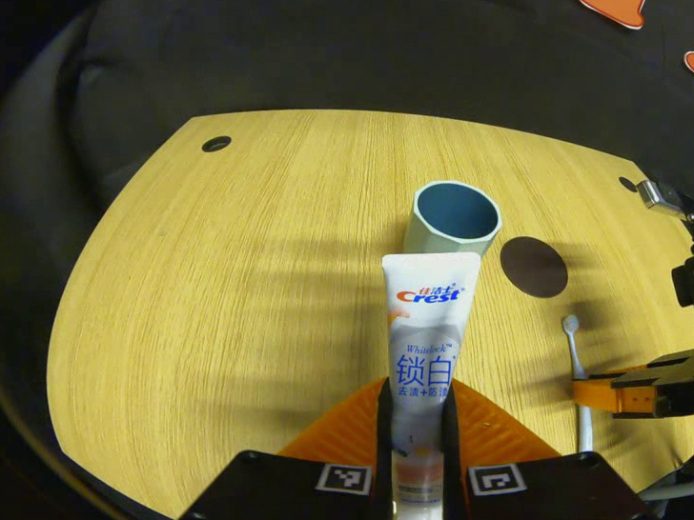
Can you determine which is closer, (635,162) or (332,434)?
(332,434)

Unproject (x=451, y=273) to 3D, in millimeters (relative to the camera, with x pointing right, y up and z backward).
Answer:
(41, -6, -114)

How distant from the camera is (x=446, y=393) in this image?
0.393 ft

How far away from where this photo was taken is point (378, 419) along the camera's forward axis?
11.0cm

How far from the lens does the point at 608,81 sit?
13.11 inches

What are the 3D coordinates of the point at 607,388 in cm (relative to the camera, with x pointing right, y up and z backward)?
(20.1, -12.3, -15.8)

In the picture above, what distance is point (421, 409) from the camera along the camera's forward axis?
0.391 ft

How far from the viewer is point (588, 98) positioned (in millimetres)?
393

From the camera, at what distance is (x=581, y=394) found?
188mm

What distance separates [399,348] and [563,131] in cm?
67.9

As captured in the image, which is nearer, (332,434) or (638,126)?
(332,434)

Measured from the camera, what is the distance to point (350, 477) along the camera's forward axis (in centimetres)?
6.8

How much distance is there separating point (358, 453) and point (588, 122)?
0.745 metres

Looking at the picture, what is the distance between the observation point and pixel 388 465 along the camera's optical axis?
0.266ft

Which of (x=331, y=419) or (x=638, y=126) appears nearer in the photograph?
(x=331, y=419)

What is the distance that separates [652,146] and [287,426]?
86.6 centimetres

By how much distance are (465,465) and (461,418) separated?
0.100 ft

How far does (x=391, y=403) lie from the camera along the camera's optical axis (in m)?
0.124

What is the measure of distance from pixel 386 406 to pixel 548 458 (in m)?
0.075

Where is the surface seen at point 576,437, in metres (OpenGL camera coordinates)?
(0.198, -0.195, -0.176)

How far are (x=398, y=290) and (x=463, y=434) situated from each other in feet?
0.232
